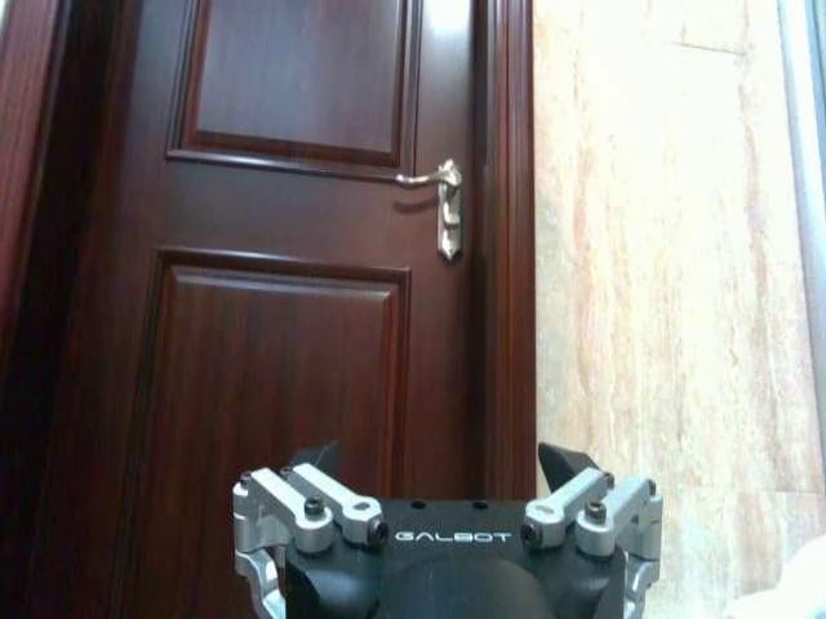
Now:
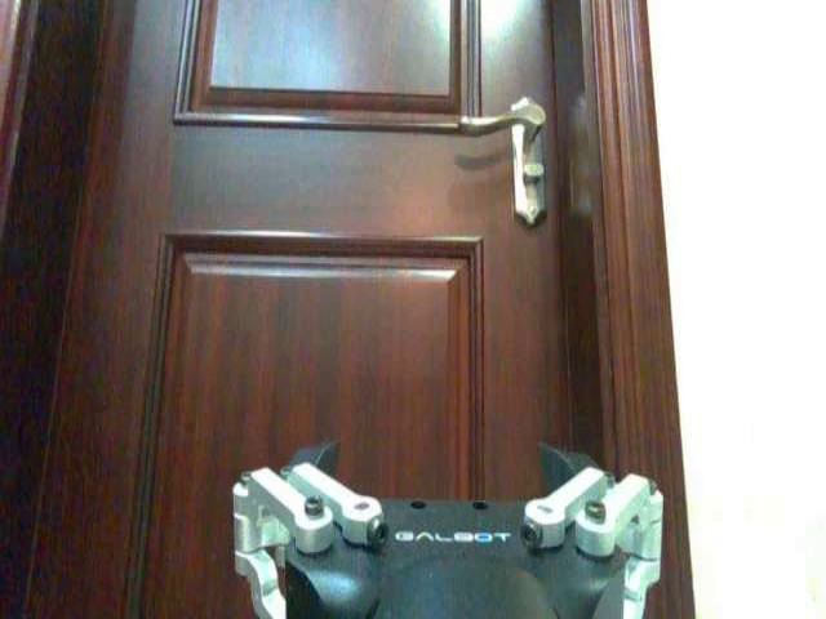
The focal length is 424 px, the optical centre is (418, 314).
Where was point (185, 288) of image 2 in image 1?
[172, 295]
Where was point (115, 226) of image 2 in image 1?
[114, 239]
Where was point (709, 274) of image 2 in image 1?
[569, 310]
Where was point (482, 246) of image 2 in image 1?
[410, 275]
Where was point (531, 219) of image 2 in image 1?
[449, 257]
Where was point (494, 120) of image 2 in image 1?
[424, 179]
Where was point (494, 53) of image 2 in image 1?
[428, 126]
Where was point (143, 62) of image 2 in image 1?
[141, 105]
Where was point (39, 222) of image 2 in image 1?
[56, 236]
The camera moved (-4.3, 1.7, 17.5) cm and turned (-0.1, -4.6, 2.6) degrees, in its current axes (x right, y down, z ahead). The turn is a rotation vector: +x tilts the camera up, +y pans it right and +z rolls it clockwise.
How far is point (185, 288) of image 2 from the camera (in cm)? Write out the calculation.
In image 1: (172, 295)
Lens distortion: small
With the camera's turn undone = (172, 295) rotated by (0.1, 4.6, -2.6) degrees = (215, 305)
Shift in x = 215 − 185 = 30 px
Pixels from centre = 215 − 418 = -203 px
Depth = (focal length × move right − pixels from centre × move ahead) ÷ shift = (424 × (-4.3) − (-203) × 17.5) ÷ 30 = (-1823.2 − (-3552.5)) ÷ 30 = 1729.3 ÷ 30 = 57.6 cm
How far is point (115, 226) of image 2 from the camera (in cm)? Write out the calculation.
In image 1: (114, 239)
Lens distortion: small, but non-square pixels can throw off triangulation
Estimated depth ≈ 58.2 cm
